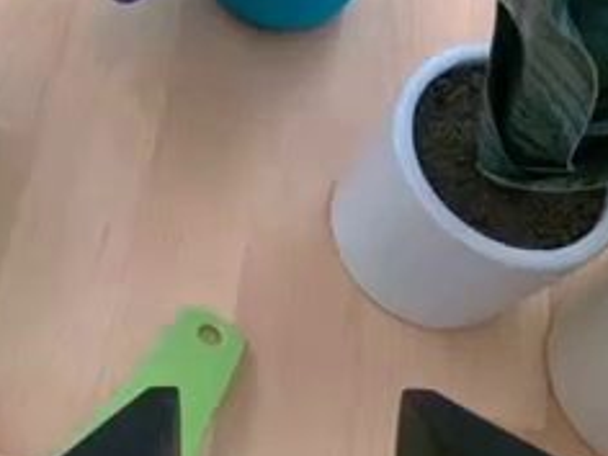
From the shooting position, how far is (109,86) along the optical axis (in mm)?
368

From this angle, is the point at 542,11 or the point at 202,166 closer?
the point at 542,11

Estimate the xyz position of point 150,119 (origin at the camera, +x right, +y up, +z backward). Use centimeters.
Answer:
(-6.9, 4.8, -36.7)

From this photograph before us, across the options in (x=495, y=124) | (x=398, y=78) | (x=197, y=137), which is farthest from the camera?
(x=398, y=78)

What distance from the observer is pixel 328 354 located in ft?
1.13

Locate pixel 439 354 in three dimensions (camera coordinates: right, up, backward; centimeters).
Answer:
(5.7, -5.5, -36.2)

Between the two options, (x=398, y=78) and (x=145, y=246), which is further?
(x=398, y=78)

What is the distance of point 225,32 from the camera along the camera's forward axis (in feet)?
1.31

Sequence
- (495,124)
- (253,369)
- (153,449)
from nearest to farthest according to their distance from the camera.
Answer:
(153,449) < (495,124) < (253,369)

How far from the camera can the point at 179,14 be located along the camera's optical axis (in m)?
0.40

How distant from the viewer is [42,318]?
0.31 meters

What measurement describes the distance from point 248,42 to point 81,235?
131 mm

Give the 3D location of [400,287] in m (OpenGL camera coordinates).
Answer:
(0.038, -0.025, -0.344)

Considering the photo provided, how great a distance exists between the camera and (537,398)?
36.9 centimetres

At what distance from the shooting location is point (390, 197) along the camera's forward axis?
322 mm

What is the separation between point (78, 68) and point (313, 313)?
0.492ft

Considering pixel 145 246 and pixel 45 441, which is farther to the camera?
pixel 145 246

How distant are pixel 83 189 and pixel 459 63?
15.9 cm

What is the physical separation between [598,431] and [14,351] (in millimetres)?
240

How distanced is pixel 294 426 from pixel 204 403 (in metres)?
0.04

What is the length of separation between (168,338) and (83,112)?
110mm

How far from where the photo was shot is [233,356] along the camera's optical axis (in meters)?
0.32

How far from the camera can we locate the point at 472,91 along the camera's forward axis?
336 millimetres
